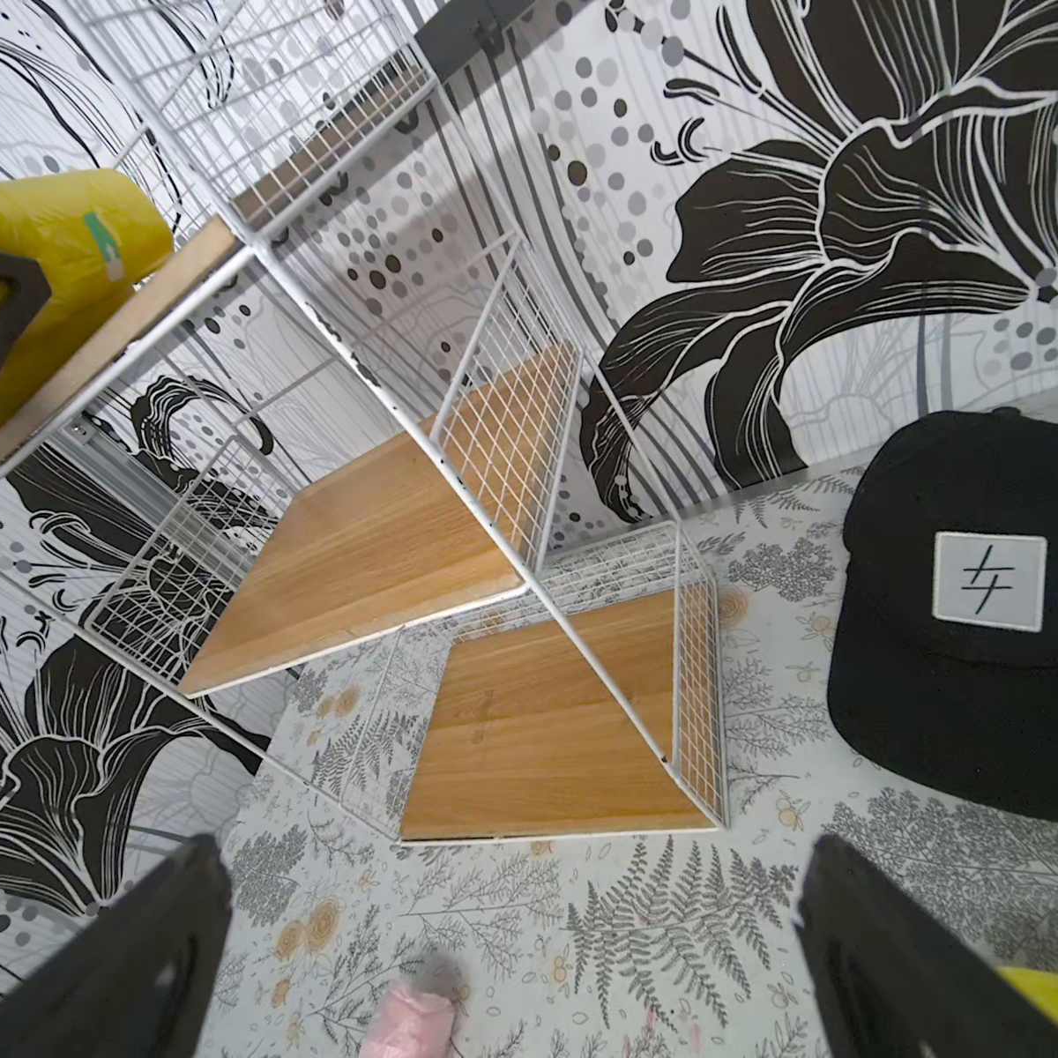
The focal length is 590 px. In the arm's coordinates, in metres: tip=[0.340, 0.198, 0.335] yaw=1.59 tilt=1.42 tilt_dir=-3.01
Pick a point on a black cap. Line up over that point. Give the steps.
Black cap: pixel (1031, 622)
Going straight down, the gripper lands: below the picture
Gap right in the picture ≈ 0.153 m
Gap up in the picture ≈ 0.183 m
Picture right, in the arm's axes = (cos(yaw), sin(yaw)) = (cos(1.59), sin(1.59)) = (-0.019, 1.000)
Picture up, in the arm's axes = (-sin(yaw), cos(yaw)) = (-1.000, -0.019)
Move = gap right * picture right + gap up * picture up = 0.153 * (-0.019, 1.000) + 0.183 * (-1.000, -0.019) = (-0.186, 0.150) m
New position = tip + move = (0.340, 0.198) + (-0.186, 0.150) = (0.154, 0.348) m
Distance to move = sqrt((-0.186)^2 + 0.150^2) = 0.239 m
Lined up before moving (within 0.02 m)? 0.239 >= 0.02, so no
